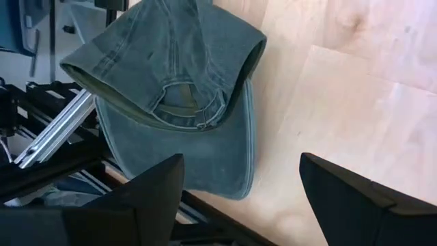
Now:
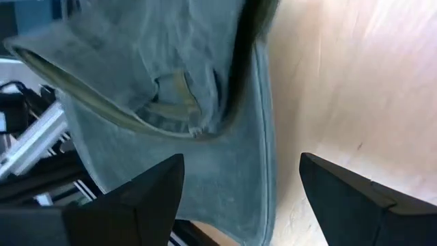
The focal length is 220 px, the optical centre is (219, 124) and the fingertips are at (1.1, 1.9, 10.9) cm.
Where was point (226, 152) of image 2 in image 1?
[221, 138]
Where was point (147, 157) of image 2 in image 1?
[159, 144]
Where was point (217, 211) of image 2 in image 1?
[211, 180]
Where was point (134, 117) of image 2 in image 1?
[153, 116]
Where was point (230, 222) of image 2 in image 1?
[221, 186]
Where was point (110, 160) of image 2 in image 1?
[129, 147]
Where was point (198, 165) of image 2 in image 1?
[197, 148]
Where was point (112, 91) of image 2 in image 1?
[137, 97]
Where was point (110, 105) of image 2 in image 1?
[134, 106]
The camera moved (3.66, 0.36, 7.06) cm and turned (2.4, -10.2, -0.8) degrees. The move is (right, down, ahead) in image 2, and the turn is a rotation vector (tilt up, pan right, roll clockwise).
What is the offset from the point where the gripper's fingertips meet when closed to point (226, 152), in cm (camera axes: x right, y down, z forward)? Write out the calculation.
In image 1: (221, 138)
Lens distortion: small
Without the rotation = (221, 138) rotated by (-2.4, 10.2, 0.8) degrees = (260, 148)
Parallax in x = 260 - 226 = 34 px
Pixels from centre = 260 - 219 = 41 px
Depth = (focal length * move right - pixels from centre * move ahead) / parallax = (220 * 3.66 - 41 * 7.06) / 34 = (805.2 - 289.46) / 34 = 515.74 / 34 = 15.2 cm
Right of the camera = (x - centre x) * depth / focal length = (226 - 219) * 15.2 / 220 = 0.5 cm
Down from the camera = (y - centre y) * depth / focal length = (152 - 124) * 15.2 / 220 = 1.9 cm
Offset = (right, down, depth) - fingertips = (0.5, 1.9, 15.2) - (1.1, 1.9, 10.9) = (-0.6, 0.0, 4.3) cm
Between the fingers? no
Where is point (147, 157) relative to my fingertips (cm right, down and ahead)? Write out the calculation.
In image 1: (159, 144)
Lens distortion: small
Without the rotation = (159, 144) rotated by (-2.4, 10.2, 0.8) degrees = (199, 152)
Parallax in x = 199 - 147 = 52 px
Pixels from centre = 199 - 219 = -20 px
Depth = (focal length * move right - pixels from centre * move ahead) / parallax = (220 * 3.66 - (-20) * 7.06) / 52 = (805.2 - (-141.2)) / 52 = 946.4 / 52 = 18.2 cm
Right of the camera = (x - centre x) * depth / focal length = (147 - 219) * 18.2 / 220 = -6.0 cm
Down from the camera = (y - centre y) * depth / focal length = (157 - 124) * 18.2 / 220 = 2.7 cm
Offset = (right, down, depth) - fingertips = (-6.0, 2.7, 18.2) - (1.1, 1.9, 10.9) = (-7.1, 0.8, 7.3) cm
Between the fingers? no
